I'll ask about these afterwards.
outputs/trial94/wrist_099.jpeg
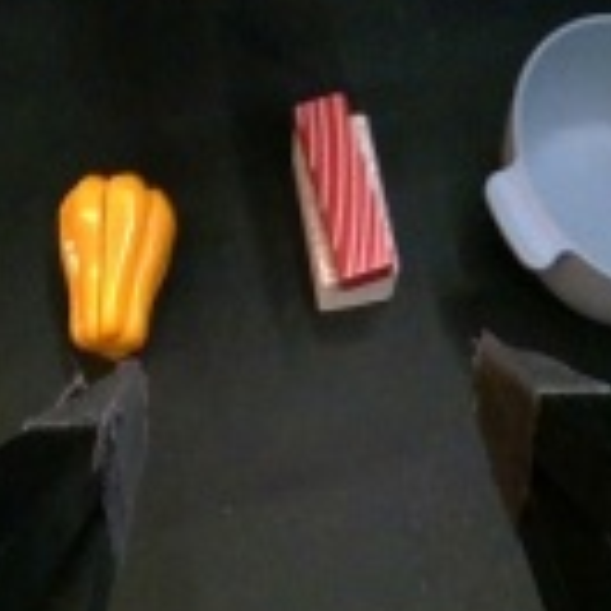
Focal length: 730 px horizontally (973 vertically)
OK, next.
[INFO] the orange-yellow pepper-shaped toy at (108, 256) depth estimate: 29.9cm
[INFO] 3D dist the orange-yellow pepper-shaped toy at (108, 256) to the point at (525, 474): 21.2cm
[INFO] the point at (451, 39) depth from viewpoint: 40.8cm
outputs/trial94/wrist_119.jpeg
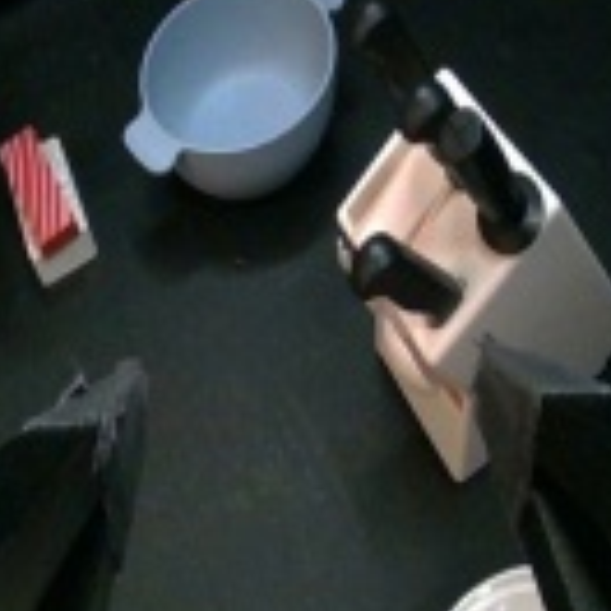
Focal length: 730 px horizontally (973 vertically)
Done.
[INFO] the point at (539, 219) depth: 24.9cm
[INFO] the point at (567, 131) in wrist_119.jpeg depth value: 44.0cm
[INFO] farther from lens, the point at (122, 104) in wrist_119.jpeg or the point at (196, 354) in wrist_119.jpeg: the point at (122, 104) in wrist_119.jpeg
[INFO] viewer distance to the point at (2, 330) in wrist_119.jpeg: 42.3cm
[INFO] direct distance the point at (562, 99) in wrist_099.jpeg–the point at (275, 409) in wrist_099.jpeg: 18.4cm
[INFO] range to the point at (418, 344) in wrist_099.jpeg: 33.8cm
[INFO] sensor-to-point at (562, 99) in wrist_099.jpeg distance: 36.4cm
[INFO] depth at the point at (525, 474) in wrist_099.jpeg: 12.8cm
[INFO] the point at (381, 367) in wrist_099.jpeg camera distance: 33.2cm
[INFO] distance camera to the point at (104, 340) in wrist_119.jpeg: 41.1cm
